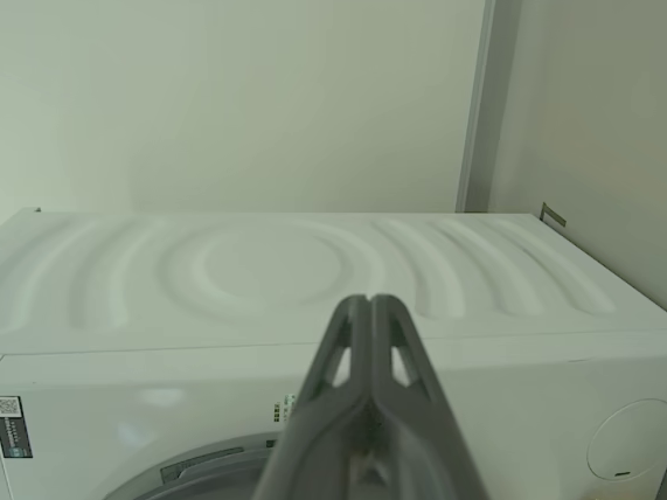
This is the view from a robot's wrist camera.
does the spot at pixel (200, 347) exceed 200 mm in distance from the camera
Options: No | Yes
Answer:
Yes
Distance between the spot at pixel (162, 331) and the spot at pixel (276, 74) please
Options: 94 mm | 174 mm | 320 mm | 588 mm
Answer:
588 mm
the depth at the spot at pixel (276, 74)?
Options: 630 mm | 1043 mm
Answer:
1043 mm
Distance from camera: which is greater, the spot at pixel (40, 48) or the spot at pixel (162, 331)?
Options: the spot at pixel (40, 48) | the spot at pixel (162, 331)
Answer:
the spot at pixel (40, 48)
